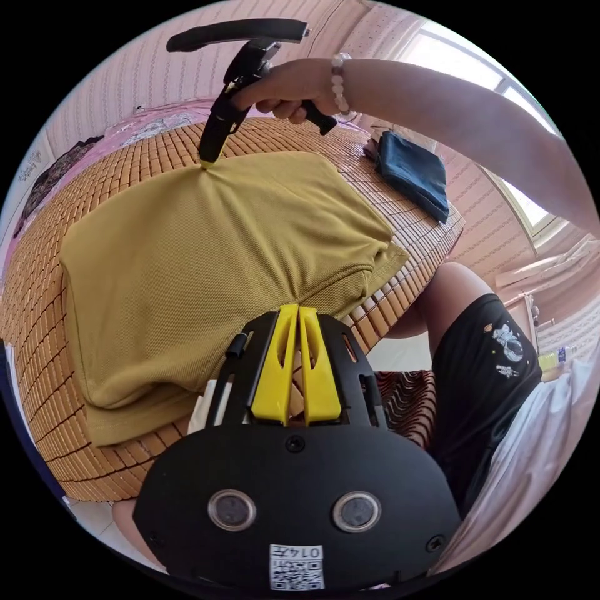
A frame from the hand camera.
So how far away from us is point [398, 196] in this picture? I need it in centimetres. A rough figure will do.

38

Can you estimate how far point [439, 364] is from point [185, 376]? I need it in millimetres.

331

